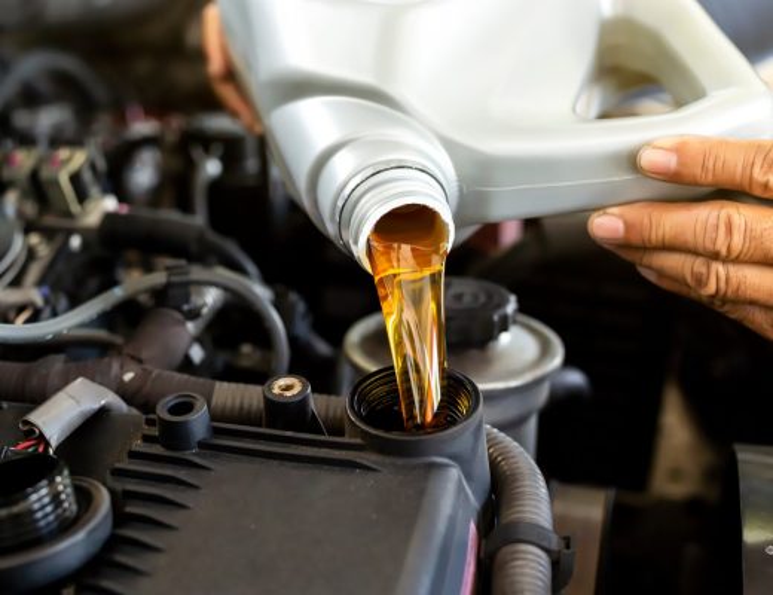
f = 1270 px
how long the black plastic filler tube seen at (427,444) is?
5 cm
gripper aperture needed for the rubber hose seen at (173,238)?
2 cm
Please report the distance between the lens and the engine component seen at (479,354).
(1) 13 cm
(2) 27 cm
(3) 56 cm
(3) 56 cm
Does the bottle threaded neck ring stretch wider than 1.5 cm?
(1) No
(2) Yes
(2) Yes
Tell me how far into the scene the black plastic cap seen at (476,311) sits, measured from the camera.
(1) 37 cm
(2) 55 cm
(2) 55 cm
